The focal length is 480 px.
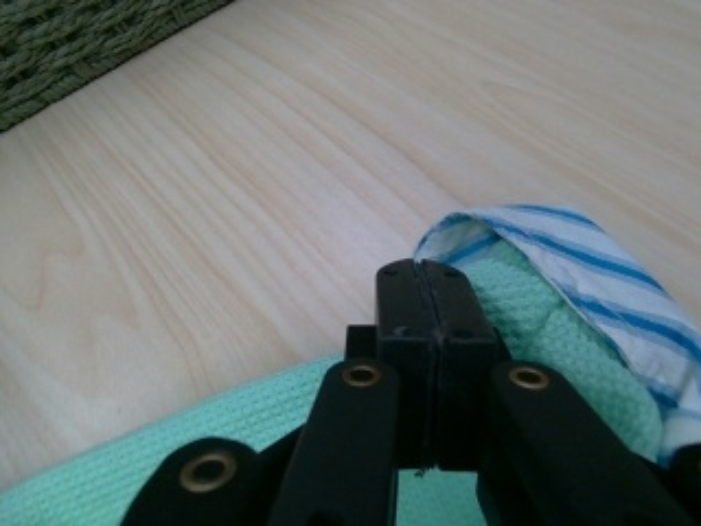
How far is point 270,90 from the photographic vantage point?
20.9cm

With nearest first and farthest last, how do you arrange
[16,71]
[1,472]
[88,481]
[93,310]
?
[88,481]
[1,472]
[93,310]
[16,71]

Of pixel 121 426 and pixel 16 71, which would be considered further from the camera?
pixel 16 71

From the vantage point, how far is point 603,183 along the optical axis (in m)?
0.17

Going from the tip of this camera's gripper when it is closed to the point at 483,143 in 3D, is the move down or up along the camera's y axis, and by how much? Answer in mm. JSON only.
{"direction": "up", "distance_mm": 52}

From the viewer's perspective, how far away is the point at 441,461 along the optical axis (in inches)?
3.00

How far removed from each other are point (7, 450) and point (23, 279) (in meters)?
0.06

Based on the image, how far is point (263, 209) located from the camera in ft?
0.58

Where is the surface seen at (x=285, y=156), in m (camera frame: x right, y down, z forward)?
(-0.025, -0.042, 0.189)

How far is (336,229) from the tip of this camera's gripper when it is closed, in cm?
6.3

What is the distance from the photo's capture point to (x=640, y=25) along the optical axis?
202 millimetres

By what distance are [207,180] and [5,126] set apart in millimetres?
102

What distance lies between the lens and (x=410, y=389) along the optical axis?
7.6 cm

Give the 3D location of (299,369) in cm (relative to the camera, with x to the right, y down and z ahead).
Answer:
(-1.3, 2.7, 12.3)

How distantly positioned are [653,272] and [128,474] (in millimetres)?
159

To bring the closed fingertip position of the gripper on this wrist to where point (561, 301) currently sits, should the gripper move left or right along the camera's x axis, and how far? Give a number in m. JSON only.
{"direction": "right", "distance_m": 0.031}

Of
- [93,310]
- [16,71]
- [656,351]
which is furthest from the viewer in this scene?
[16,71]

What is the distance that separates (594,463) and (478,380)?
2.3cm

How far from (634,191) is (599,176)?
0.01m

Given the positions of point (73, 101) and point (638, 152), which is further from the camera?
point (73, 101)

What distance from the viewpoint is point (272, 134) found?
0.20 meters

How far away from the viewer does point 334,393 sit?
0.218 feet

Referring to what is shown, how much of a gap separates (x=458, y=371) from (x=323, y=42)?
19.2 centimetres

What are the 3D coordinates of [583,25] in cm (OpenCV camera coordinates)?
(10.4, -10.6, 20.7)

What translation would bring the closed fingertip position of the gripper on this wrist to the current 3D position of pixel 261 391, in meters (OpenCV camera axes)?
(-0.035, 0.025, 0.007)

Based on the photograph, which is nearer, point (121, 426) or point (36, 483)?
point (36, 483)

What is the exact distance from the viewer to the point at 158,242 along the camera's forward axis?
0.578 feet
